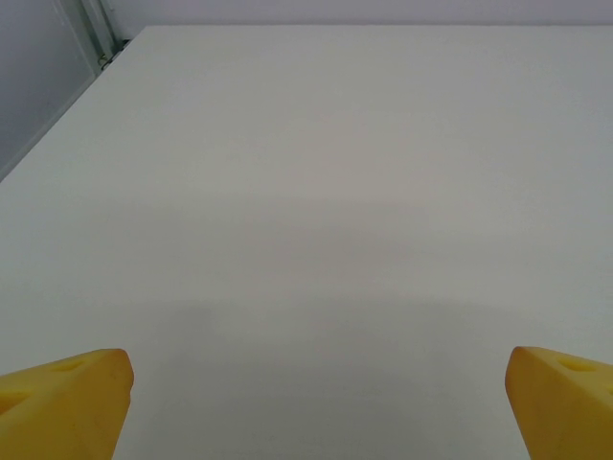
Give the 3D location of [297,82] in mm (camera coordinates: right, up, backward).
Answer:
(-6, 132, -337)

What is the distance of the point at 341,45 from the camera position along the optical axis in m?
0.39

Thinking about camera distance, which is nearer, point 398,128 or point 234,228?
point 234,228

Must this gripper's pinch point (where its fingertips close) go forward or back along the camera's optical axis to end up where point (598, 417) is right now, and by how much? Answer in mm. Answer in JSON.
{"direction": "back", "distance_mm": 29}

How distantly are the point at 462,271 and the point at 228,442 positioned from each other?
0.14 metres

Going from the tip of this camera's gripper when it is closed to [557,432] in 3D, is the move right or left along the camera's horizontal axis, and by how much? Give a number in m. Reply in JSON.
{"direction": "right", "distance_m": 0.049}

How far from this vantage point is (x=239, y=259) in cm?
21.0

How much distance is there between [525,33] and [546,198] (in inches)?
10.25

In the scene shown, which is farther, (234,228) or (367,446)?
(234,228)

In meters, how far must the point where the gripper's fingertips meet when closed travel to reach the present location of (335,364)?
0.08

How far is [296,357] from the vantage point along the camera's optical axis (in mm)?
171

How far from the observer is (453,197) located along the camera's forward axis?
236 millimetres

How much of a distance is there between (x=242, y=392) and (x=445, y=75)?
0.32m

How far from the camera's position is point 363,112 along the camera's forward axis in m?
0.30

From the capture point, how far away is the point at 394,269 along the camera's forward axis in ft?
0.66

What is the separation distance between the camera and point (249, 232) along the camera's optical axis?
22.2 cm

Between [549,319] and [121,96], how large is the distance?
362 millimetres

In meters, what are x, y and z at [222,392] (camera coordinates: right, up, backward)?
(-0.035, -0.070, -0.162)

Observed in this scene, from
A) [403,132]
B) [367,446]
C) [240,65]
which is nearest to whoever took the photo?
[367,446]

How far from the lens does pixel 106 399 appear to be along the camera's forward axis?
8.5cm

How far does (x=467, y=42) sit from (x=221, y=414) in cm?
40.7

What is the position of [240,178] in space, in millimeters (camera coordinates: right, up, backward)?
(-42, 35, -254)

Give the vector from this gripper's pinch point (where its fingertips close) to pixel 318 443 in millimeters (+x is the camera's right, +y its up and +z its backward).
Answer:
(4, -49, -54)

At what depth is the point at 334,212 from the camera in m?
0.23

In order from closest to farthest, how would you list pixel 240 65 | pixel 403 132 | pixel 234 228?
pixel 234 228, pixel 403 132, pixel 240 65

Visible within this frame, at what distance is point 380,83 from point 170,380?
11.31 inches

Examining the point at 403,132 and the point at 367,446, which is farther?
the point at 403,132
